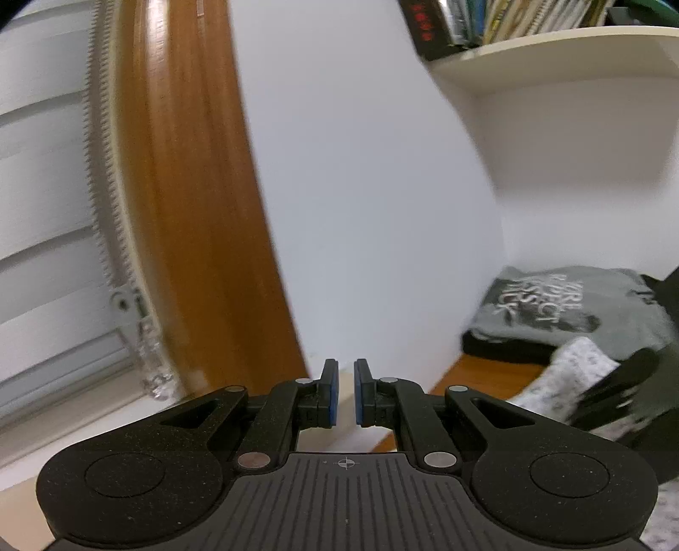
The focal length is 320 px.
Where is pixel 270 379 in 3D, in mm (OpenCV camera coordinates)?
(-50, 62, 202)

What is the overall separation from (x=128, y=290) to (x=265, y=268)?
0.100 meters

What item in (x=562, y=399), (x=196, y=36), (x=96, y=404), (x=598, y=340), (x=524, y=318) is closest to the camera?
(x=196, y=36)

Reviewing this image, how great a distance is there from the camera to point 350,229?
28.5 centimetres

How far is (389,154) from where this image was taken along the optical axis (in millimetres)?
329

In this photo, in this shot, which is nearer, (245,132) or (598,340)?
(245,132)

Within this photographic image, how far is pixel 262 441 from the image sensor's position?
66mm

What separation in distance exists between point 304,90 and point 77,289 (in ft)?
0.812

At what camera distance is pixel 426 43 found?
0.363m

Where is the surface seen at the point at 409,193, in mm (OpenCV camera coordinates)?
(74, -110, 356)

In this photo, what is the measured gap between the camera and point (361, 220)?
296 mm

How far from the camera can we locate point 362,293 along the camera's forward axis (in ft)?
0.967

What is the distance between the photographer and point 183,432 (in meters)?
0.066

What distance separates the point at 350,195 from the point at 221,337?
17.4cm

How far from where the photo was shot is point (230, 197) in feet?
0.575

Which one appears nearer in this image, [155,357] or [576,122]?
[155,357]

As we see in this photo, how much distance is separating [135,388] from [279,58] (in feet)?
1.030

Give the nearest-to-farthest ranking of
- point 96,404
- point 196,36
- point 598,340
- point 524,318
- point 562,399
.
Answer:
point 196,36 < point 96,404 < point 562,399 < point 598,340 < point 524,318

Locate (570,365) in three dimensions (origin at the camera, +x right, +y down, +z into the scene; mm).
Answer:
(264, 93, 296)

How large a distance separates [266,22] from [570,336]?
1.688ft

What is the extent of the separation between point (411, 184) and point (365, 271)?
13.7cm

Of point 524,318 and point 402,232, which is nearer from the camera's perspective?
point 402,232

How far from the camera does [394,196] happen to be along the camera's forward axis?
0.336m
